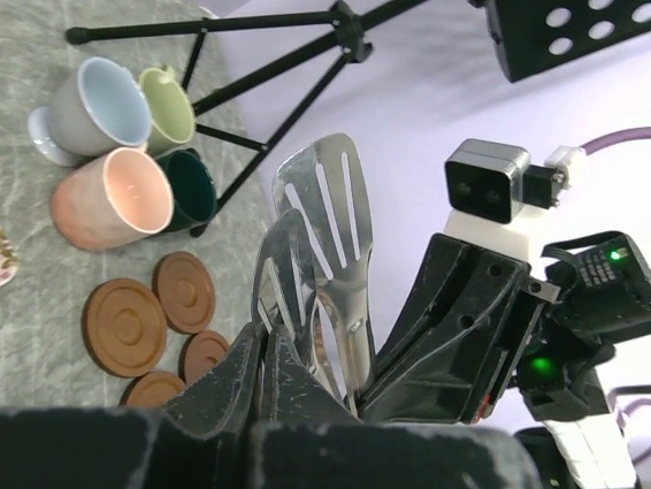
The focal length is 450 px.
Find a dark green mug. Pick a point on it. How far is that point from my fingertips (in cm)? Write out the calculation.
Where the fingertips would meet: pixel (266, 332), depth ≈ 14.9 cm
Dark green mug: pixel (190, 178), depth ≈ 56.0 cm
Forward = object depth - fingertip depth = 56.0 - 14.9 = 41.1 cm
Right of the fingertips ≈ -11.2 cm
Down from the fingertips ≈ -14.2 cm
Distance = √(forward² + right² + down²) = √(41.1² + (-11.2)² + (-14.2)²) = 44.9 cm
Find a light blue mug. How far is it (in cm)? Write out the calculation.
Pixel: (70, 131)
Edges: (28, 125), (143, 95)
Apparent size = √((143 - 28)² + (125 - 95)²) = 119 px
Physical size ≈ 11.8 cm
Depth = focal length · physical size / apparent size = 450 · 11.8 / 119 = 44.6 cm
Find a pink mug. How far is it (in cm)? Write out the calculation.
Pixel: (87, 204)
Edges: (59, 229), (165, 176)
Apparent size = √((165 - 59)² + (229 - 176)²) = 119 px
Physical size ≈ 11.8 cm
Depth = focal length · physical size / apparent size = 450 · 11.8 / 119 = 44.6 cm
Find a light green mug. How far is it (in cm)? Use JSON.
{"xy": [173, 114], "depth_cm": 54.9}
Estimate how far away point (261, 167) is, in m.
0.883
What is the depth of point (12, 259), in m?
0.389
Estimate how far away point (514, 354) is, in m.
0.255
